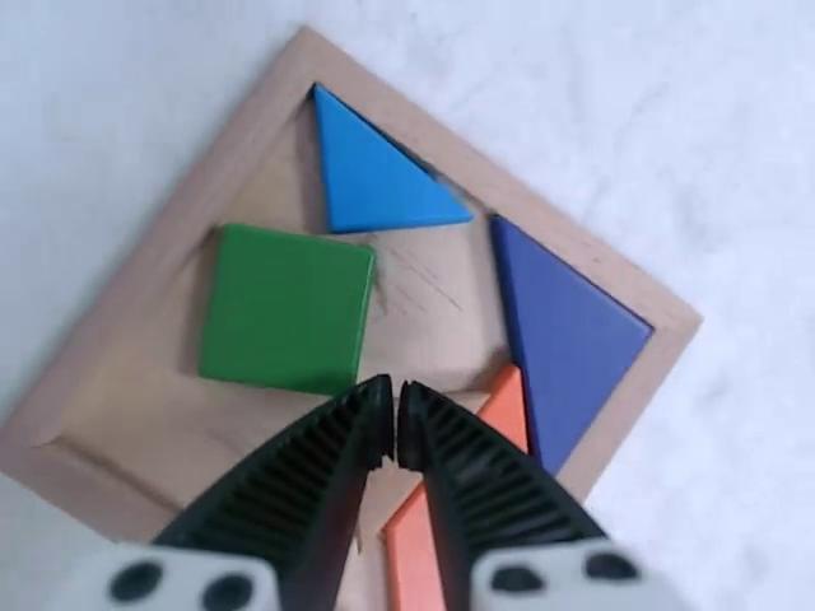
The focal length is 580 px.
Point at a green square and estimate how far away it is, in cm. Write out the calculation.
Location: (284, 327)
Opposite edges: (210, 299), (362, 323)
Size in pixels = √((362 − 210)² + (323 − 299)²) = 154 px
Real size ≈ 3.6 cm
Depth = focal length × real size / size in pixels = 580 × 3.6 / 154 = 13.6 cm
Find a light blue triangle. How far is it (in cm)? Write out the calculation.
Location: (377, 191)
Opposite edges: (330, 229), (396, 148)
Size in pixels = √((396 − 330)² + (229 − 148)²) = 104 px
Real size ≈ 2.5 cm
Depth = focal length × real size / size in pixels = 580 × 2.5 / 104 = 13.9 cm
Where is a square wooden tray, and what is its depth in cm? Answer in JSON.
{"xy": [120, 435], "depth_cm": 13.9}
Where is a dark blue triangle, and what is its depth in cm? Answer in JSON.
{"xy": [576, 340], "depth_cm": 14.4}
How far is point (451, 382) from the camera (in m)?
0.147
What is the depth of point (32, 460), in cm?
13.7
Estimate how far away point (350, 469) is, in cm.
10.1
